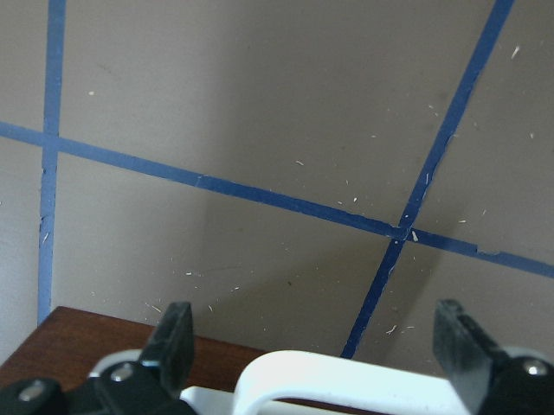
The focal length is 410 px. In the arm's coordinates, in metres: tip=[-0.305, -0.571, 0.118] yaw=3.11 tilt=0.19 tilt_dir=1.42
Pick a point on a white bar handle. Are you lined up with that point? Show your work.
White bar handle: pixel (304, 373)
Going straight down, the gripper lands at: (308, 196)
Gap right in the image: about -0.004 m
Gap up in the image: about -0.039 m
Image right, in the arm's axes = (cos(yaw), sin(yaw)) = (cos(3.11), sin(3.11)) = (-1.000, 0.032)
Image up, in the arm's axes = (-sin(yaw), cos(yaw)) = (-0.032, -1.000)
Move = gap right * image right + gap up * image up = -0.004 * (-1.000, 0.032) + (-0.039) * (-0.032, -1.000) = (0.005, 0.039) m
New position = tip + move = (-0.305, -0.571) + (0.005, 0.039) = (-0.300, -0.532) m
Length of the move = sqrt(0.005^2 + 0.039^2) = 0.039 m
Lined up (within 0.02 m)? 0.039 >= 0.02, so no
